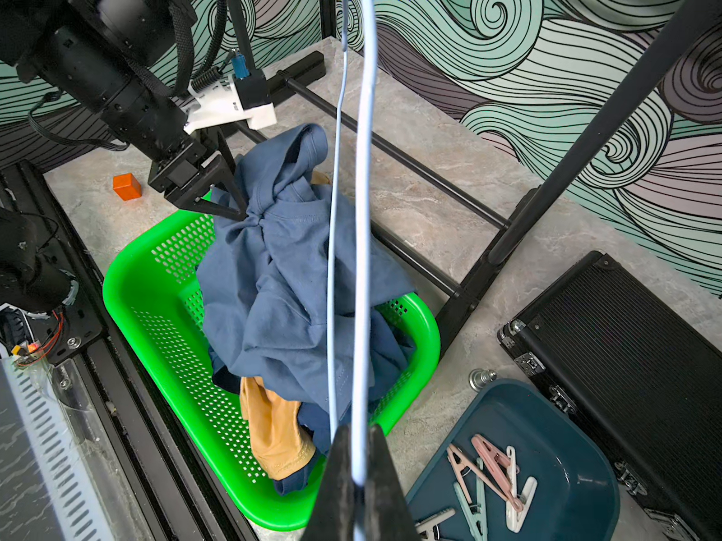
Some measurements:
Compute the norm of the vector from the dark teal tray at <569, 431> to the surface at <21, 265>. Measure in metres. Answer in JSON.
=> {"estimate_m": 0.664}
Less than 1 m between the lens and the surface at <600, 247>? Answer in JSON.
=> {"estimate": true}
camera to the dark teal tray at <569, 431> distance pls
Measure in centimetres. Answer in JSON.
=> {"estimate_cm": 35.1}
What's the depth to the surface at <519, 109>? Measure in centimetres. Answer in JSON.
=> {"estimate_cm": 59.8}
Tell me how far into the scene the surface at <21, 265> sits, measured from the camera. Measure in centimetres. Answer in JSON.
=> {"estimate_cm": 35.3}
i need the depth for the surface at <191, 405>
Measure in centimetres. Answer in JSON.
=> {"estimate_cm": 31.1}
